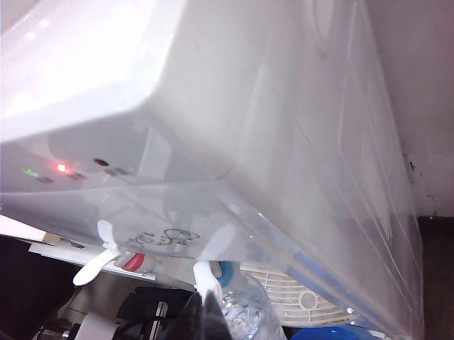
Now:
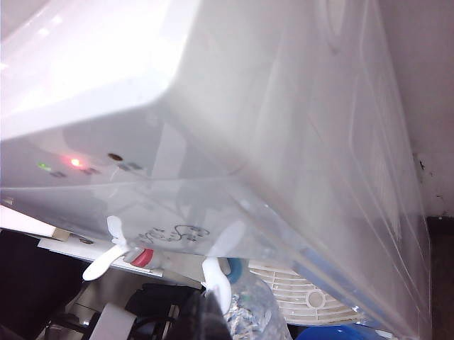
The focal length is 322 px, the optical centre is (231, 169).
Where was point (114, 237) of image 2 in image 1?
[104, 242]
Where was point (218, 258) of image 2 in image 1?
[209, 262]
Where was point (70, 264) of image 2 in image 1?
[64, 268]
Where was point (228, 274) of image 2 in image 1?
[219, 277]
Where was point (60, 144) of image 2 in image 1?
[45, 150]
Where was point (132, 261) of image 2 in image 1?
[123, 265]
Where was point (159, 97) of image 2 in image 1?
[142, 103]
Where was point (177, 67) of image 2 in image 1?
[161, 73]
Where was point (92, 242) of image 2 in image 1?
[83, 247]
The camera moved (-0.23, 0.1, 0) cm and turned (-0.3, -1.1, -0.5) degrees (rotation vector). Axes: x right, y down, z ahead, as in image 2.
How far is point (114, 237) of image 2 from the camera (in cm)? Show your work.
Same point in image 1: (104, 242)
Lens distortion: small
Corrected for the turn = (104, 242) rotated by (0.3, 1.1, 0.5) degrees = (111, 239)
Shift in x = 111 - 114 = -3 px, too small to triangulate
Depth by eye ≈ 26.2 cm
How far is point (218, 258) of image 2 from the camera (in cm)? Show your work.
Same point in image 1: (209, 262)
Lens distortion: small
Corrected for the turn = (209, 262) rotated by (0.3, 1.1, 0.5) degrees = (214, 260)
Shift in x = 214 - 218 = -4 px, too small to triangulate
Depth by eye ≈ 24.1 cm
